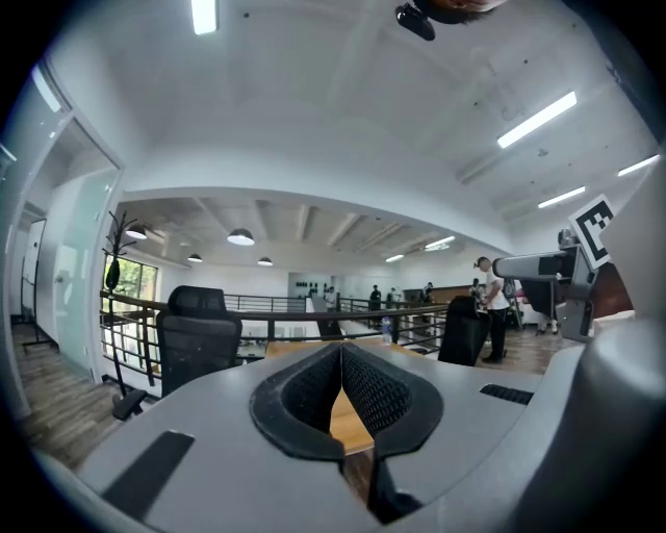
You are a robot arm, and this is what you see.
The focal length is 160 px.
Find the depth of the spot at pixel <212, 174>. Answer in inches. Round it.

50in

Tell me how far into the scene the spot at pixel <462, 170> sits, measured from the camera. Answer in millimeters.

2492mm

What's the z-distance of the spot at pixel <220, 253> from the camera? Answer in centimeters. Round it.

550cm

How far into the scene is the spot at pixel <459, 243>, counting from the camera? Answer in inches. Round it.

193in

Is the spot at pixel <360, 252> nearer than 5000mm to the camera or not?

no

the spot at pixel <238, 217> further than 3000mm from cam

yes

